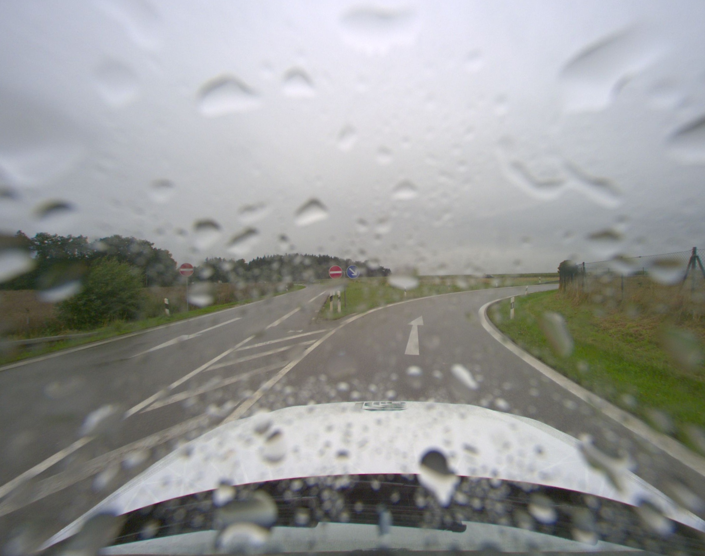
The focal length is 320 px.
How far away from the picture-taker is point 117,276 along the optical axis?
15104 millimetres

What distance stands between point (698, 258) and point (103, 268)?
20903 millimetres

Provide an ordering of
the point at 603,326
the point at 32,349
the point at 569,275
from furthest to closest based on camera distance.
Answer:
the point at 569,275 > the point at 603,326 > the point at 32,349

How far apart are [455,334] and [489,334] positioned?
3.20 feet

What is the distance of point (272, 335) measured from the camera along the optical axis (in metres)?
9.07

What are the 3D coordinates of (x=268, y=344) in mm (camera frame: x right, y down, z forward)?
(-1964, 1563, 7673)

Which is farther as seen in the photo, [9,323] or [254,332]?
[9,323]

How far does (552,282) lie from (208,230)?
44.6m

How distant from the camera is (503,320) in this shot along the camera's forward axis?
38.2ft

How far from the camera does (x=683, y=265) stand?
25.2 ft

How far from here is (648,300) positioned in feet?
29.4

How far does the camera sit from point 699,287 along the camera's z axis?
714cm

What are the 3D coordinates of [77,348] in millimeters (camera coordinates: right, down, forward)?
(-7233, 1838, 8911)

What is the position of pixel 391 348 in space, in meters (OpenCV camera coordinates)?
(0.87, 1.56, 6.96)

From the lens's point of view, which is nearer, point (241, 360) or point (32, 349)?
point (241, 360)

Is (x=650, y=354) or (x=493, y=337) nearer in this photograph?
(x=650, y=354)

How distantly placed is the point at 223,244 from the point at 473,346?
1599 centimetres

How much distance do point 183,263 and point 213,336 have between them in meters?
10.6

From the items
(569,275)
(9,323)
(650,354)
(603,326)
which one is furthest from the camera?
(569,275)

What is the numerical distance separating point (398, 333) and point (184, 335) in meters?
6.48

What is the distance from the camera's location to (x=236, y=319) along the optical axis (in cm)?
1375

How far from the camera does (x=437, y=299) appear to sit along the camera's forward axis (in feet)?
74.3

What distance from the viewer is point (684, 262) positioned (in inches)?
298
